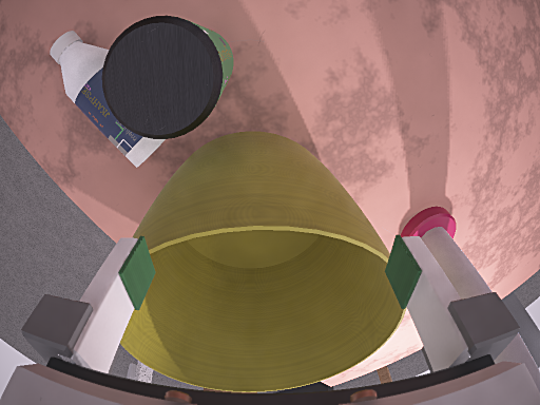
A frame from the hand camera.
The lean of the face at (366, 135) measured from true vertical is 90°.
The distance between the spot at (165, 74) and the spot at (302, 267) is 0.274 metres.
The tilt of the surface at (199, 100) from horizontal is 0°.
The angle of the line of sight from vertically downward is 33°.
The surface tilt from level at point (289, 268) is 82°.
